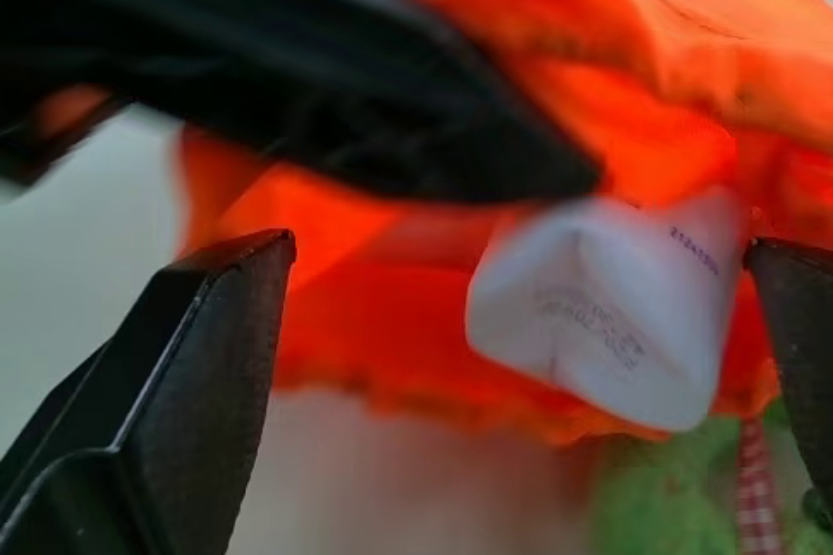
The actual distance between the green cloth and the white tube is close to 3 inches.
Of the green cloth and the white tube, the more distant from the viewpoint is the green cloth.
